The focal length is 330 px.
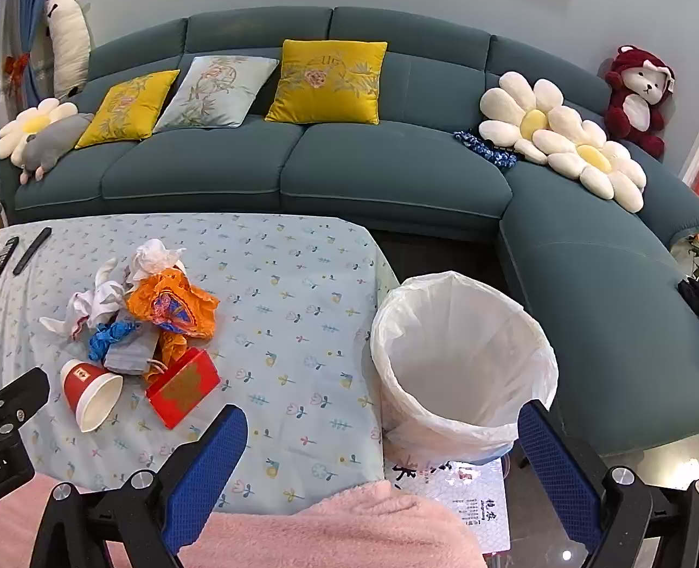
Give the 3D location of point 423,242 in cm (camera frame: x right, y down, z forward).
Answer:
(29.5, -16.8, 132.5)

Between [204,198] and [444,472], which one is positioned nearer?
[444,472]

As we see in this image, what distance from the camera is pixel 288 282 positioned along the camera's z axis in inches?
19.57

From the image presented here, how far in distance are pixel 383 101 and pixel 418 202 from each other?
0.588 m

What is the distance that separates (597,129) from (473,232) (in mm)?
888

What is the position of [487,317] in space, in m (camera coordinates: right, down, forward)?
(0.217, 0.051, 0.497)

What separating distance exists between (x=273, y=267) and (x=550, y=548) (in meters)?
0.781

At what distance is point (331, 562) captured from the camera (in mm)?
210

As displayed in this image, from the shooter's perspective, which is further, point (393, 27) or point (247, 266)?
point (393, 27)

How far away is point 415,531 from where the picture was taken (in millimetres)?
234

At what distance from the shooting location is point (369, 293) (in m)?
0.492

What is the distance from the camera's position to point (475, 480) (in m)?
0.501

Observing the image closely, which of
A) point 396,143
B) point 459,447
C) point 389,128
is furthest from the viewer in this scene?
point 389,128

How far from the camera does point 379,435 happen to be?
344 mm

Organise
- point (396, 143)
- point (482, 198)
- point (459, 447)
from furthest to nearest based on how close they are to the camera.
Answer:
1. point (396, 143)
2. point (482, 198)
3. point (459, 447)

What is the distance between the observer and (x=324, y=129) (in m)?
1.103

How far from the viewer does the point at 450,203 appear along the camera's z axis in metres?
0.944

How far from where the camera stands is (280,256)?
53.9 centimetres

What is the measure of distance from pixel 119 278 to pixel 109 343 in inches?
6.84

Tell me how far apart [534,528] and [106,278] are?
2.998ft

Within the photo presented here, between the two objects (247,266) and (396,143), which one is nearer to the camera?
(247,266)

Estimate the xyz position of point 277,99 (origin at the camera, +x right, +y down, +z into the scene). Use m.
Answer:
(-0.293, -0.720, 1.156)

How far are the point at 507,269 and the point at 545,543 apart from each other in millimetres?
716
